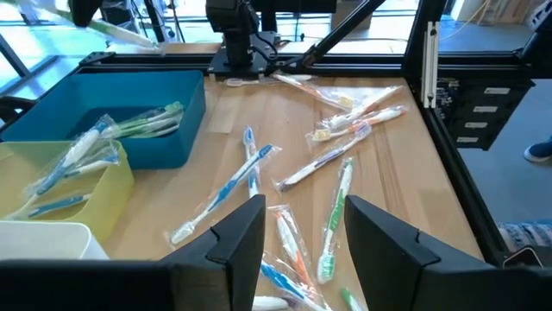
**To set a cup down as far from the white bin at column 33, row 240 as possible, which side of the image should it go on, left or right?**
right

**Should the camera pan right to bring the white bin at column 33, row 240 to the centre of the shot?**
no

